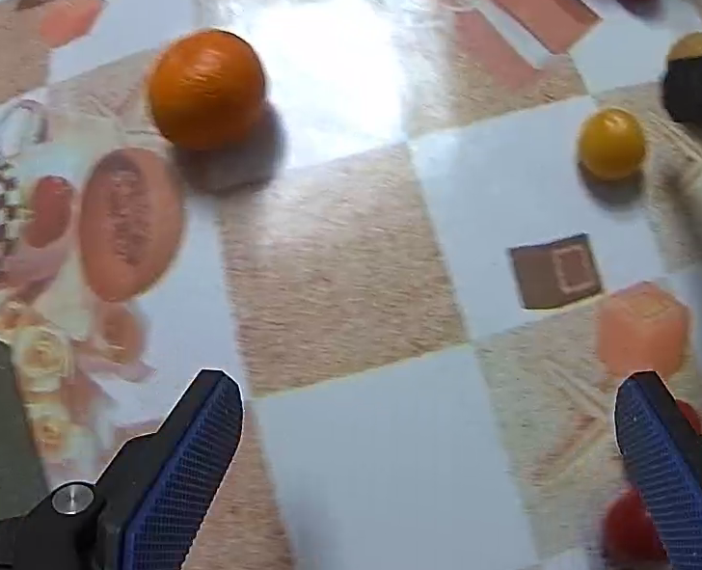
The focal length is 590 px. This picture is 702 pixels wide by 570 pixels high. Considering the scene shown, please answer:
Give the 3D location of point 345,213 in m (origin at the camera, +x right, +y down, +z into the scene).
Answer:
(-0.002, -0.021, 0.178)

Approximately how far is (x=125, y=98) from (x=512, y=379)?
0.163 m

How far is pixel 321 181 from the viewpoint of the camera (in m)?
0.182

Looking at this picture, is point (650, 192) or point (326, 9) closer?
point (650, 192)

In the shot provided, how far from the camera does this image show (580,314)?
0.162 meters

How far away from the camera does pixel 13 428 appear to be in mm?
162

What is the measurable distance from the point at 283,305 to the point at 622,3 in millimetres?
165

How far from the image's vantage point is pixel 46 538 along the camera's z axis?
73mm

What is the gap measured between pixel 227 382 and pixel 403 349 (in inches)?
2.50

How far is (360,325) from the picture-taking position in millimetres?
169

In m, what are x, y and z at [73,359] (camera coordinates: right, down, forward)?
(-0.089, 0.025, 0.175)

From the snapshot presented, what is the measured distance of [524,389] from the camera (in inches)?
6.26

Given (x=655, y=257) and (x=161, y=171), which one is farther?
(x=161, y=171)

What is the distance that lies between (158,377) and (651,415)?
13.4 cm

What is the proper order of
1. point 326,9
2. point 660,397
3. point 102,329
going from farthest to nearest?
point 326,9 > point 102,329 > point 660,397

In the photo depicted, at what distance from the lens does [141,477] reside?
88 mm

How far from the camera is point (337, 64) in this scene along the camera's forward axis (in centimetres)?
19.3

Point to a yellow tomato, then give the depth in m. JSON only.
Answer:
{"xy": [612, 143], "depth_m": 0.157}
